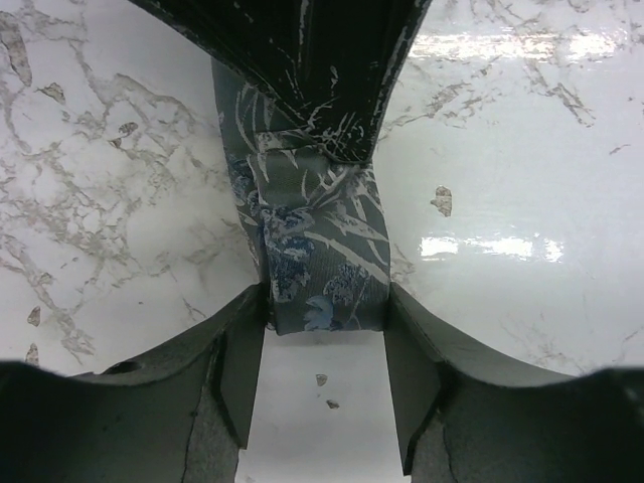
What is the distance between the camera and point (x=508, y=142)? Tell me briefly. Approximately 14.0 cm.
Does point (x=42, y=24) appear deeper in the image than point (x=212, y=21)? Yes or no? Yes
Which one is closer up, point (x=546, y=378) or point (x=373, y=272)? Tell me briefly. Point (x=546, y=378) is in front.
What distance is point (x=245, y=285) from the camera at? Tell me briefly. Roughly 15.6 cm.
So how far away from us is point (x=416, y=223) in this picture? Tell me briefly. About 14.7 cm.
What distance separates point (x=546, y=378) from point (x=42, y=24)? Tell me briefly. It comes to 18.9 cm.
